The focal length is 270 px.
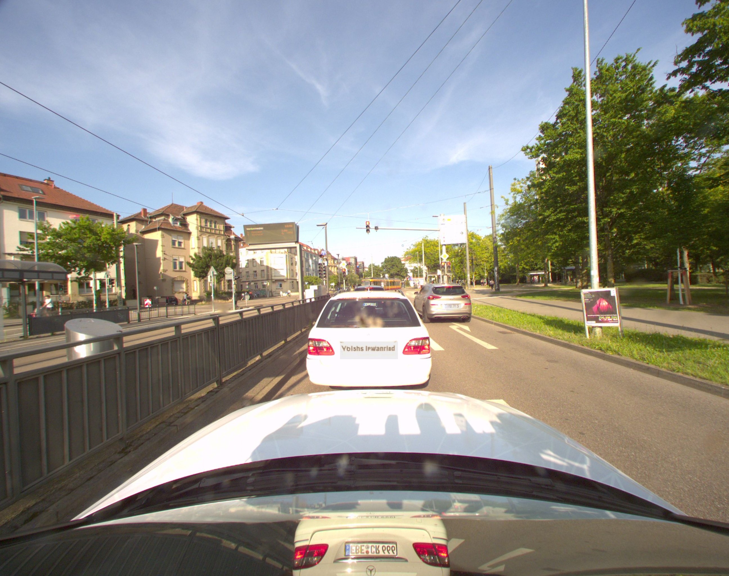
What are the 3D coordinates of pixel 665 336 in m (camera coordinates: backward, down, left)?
(-5.93, 1.08, -6.43)

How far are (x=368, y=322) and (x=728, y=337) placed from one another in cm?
784

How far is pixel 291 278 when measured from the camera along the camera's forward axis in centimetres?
7887

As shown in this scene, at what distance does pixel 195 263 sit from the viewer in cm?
4226

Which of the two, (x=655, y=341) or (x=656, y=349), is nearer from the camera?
(x=656, y=349)

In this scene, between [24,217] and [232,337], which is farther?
[24,217]

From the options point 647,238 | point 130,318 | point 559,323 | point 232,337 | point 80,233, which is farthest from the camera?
point 80,233

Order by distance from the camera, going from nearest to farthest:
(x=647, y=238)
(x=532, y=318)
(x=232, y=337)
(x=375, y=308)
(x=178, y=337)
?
(x=178, y=337)
(x=375, y=308)
(x=232, y=337)
(x=532, y=318)
(x=647, y=238)

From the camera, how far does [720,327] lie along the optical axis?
6.48m

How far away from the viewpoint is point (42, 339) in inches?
421

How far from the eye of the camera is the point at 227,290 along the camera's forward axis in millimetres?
52266

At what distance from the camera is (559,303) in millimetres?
14039

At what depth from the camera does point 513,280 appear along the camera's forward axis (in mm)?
76566

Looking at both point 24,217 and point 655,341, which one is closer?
point 655,341

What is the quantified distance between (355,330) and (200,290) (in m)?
52.7

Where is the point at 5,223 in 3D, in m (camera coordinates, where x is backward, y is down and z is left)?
(-29.98, -6.80, 40.02)

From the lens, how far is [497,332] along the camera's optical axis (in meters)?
8.86

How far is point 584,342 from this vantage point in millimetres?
6328

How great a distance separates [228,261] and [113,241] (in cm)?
1640

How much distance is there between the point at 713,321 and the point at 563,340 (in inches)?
174

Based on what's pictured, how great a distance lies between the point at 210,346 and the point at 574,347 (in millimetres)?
7282

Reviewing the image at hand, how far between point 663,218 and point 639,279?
48759 millimetres

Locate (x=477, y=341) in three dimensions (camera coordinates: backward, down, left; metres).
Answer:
(-7.30, 1.47, -2.88)
